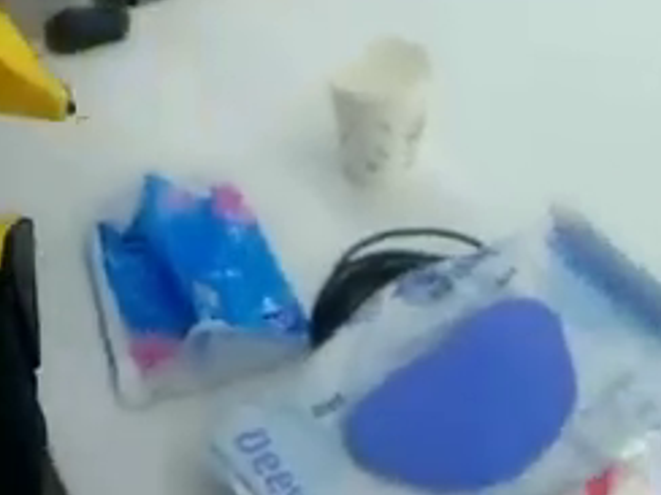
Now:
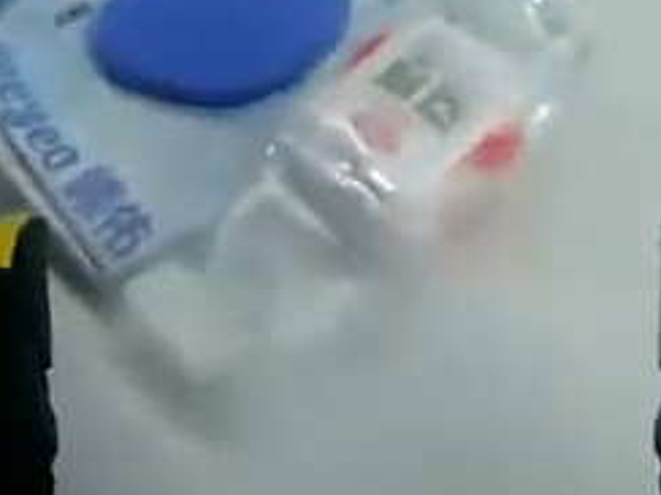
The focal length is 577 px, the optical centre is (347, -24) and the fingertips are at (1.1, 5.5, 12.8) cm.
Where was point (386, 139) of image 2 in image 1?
out of view
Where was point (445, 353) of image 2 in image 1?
out of view
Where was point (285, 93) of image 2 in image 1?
[510, 483]
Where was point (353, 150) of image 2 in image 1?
out of view
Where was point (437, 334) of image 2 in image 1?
out of view
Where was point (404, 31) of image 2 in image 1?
[622, 454]
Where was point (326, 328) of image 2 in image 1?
out of view
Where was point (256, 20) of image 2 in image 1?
[492, 422]
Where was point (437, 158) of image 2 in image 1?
out of view
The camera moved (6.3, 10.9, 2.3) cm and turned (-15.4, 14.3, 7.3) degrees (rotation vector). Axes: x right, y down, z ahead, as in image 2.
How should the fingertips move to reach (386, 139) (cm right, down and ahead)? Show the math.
Same point in image 1: out of view, so can't triangulate
Depth by eye ≈ 13.9 cm
Right of the camera ≈ 1.0 cm
Down from the camera ≈ 4.1 cm
From the fingertips = (right, down, depth) - fingertips = (1.0, 4.1, 13.9) - (1.1, 5.5, 12.8) = (-0.1, -1.4, 1.1) cm
Between the fingers? maybe
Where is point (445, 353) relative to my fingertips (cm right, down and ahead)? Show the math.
Same point in image 1: out of view, so can't triangulate
Depth by eye ≈ 13.2 cm
Right of the camera ≈ 2.7 cm
Down from the camera ≈ 10.4 cm
From the fingertips = (right, down, depth) - fingertips = (2.7, 10.4, 13.2) - (1.1, 5.5, 12.8) = (1.6, 4.9, 0.4) cm
Between the fingers? no
